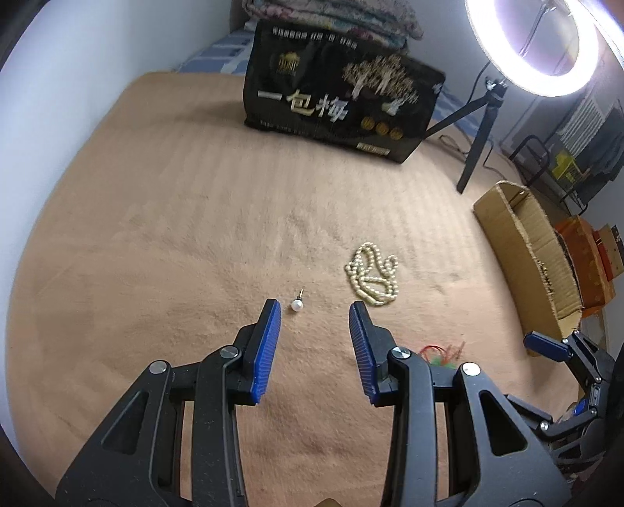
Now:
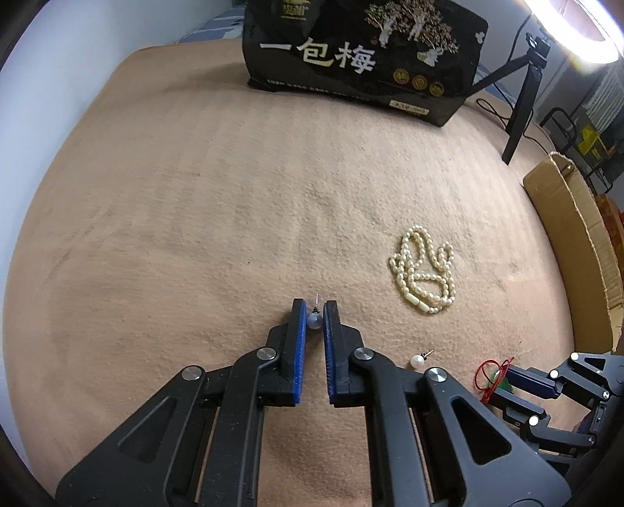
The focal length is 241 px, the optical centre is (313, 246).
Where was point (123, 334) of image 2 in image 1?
[144, 312]
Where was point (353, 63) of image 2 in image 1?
[329, 113]
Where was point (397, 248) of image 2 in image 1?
[352, 258]
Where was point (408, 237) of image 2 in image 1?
[361, 250]
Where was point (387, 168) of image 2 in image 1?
[348, 199]
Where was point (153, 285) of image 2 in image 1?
[172, 276]
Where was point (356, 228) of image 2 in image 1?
[322, 242]
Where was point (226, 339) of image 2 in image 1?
[228, 315]
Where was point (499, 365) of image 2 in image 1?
[444, 350]
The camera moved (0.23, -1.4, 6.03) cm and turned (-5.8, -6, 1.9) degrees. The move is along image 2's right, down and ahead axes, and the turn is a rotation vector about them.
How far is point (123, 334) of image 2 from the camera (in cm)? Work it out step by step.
In image 1: (144, 312)
Lens distortion: too large to triangulate
Estimated depth ≈ 10.4 cm
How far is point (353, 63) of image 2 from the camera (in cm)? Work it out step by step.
In image 1: (329, 113)
Lens distortion: too large to triangulate
Estimated depth ≈ 18.0 cm
